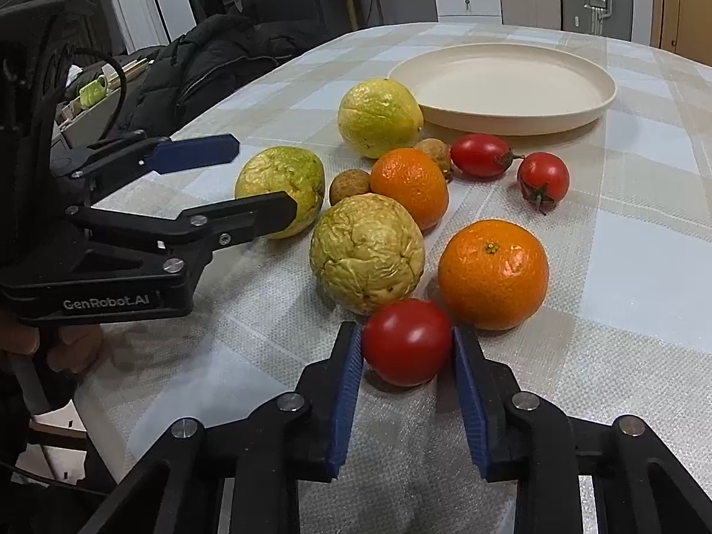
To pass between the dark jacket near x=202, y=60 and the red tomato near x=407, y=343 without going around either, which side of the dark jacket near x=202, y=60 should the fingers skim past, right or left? right
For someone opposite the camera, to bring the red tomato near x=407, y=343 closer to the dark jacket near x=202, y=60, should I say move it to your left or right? right
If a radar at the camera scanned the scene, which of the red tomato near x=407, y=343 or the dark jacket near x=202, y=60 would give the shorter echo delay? the red tomato
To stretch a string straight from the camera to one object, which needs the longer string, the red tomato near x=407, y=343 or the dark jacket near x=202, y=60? the dark jacket
